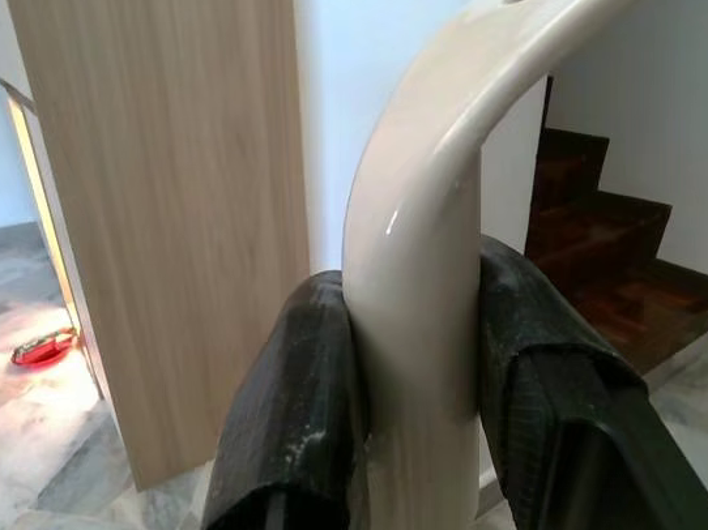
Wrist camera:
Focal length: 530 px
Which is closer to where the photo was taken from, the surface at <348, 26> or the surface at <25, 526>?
The surface at <348, 26>.
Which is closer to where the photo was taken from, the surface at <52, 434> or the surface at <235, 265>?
The surface at <235, 265>.
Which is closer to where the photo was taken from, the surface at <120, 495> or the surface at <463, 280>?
The surface at <463, 280>.
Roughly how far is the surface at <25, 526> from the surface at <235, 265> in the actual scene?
About 643 mm.
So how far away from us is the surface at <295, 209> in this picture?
About 999 mm.
